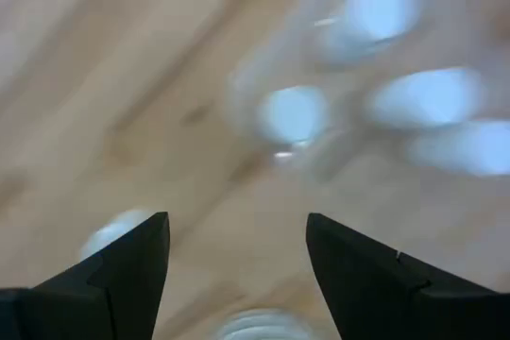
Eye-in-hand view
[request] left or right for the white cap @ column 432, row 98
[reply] Easy: right.
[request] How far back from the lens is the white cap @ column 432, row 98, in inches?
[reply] I'd estimate 8.6 inches.
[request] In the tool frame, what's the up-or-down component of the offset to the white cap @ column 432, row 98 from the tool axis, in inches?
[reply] Jog 1.2 inches up.
